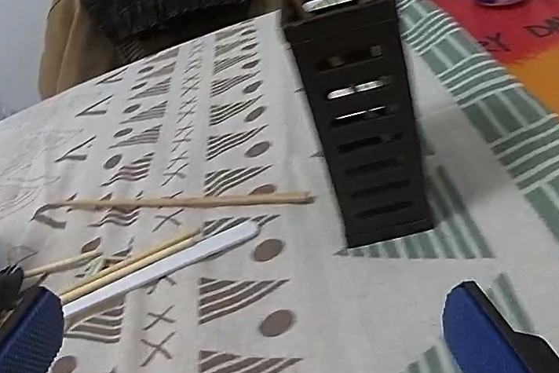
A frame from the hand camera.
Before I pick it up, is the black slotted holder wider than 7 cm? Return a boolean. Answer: false
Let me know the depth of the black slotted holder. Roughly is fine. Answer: 18 cm
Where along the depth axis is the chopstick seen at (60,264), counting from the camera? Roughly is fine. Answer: 30 cm
